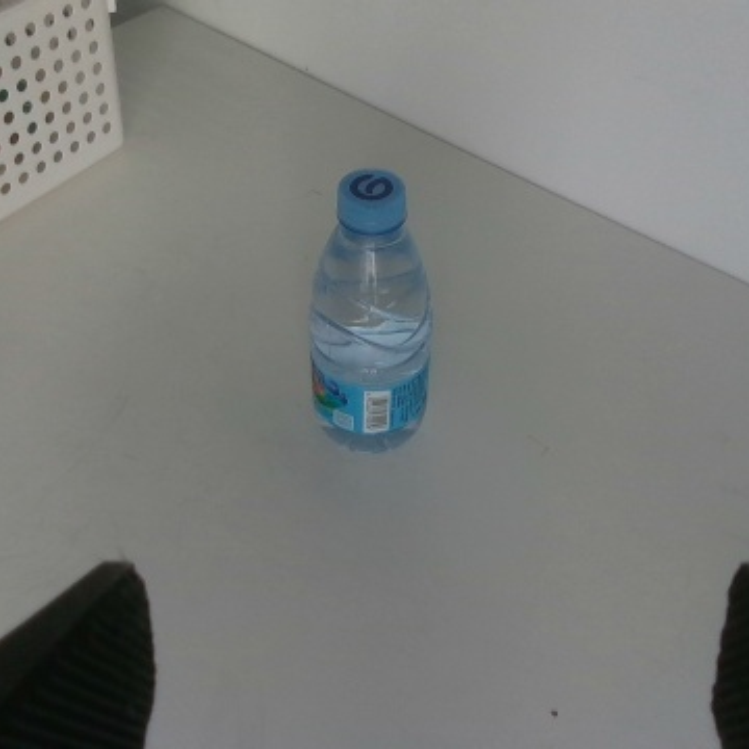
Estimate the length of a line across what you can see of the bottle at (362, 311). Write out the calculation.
Physical size ≈ 5.9 cm
Opposite edges: (311, 311), (429, 311)
Size in the image = 429 - 311 = 118 px
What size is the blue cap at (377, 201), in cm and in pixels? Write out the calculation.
Physical size ≈ 3.0 cm
Opposite edges: (338, 201), (404, 201)
Size in the image = 404 - 338 = 66 px
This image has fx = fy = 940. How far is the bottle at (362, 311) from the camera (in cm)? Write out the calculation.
Distance = focal length * physical size / size in the image = 940 * 5.9 / 118 = 47.0 cm
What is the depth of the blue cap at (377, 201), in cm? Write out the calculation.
Distance = focal length * physical size / size in the image = 940 * 3.0 / 66 = 42.7 cm
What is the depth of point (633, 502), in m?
0.52
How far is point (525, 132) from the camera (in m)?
0.68
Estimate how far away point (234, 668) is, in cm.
44.6
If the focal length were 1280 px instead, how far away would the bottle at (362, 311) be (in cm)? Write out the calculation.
Distance = focal length * physical size / size in the image = 1280 * 5.9 / 118 = 64.0 cm
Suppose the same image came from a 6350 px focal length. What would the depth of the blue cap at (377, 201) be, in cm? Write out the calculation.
Distance = focal length * physical size / size in the image = 6350 * 3.0 / 66 = 288.6 cm
